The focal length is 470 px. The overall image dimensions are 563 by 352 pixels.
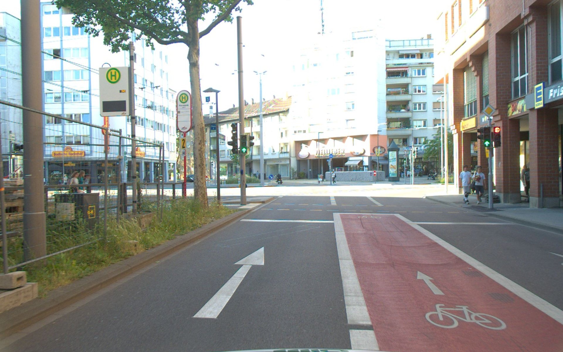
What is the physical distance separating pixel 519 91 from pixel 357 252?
15.8 meters

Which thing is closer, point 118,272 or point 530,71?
point 118,272

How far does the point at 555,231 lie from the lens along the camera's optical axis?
1215 cm

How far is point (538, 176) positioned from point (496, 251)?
10.6 metres

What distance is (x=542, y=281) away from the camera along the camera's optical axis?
6.78 metres

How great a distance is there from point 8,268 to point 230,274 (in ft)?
9.82

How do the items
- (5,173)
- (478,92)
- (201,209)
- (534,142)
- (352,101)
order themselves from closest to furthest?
(5,173) < (201,209) < (534,142) < (478,92) < (352,101)

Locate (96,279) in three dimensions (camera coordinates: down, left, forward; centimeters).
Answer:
(134, 250, 622)

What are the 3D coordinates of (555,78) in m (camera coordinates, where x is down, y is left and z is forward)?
(-3.43, -10.18, 17.92)

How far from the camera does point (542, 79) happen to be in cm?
1819

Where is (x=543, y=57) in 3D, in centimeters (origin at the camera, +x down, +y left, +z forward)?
(-424, -988, 1820)

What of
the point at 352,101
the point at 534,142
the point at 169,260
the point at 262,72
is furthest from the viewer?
the point at 352,101

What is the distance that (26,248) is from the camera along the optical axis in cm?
625

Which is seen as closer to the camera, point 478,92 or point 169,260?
point 169,260

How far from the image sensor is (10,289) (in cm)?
501

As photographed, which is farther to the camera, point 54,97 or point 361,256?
point 54,97

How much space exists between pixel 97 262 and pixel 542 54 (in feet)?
58.4

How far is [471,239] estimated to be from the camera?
1088cm

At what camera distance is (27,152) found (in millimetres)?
6230

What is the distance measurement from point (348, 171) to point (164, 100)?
32639 mm

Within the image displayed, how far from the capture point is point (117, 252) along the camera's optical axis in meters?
7.87

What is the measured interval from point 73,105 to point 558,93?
201 ft

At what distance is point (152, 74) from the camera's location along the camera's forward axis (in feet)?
240
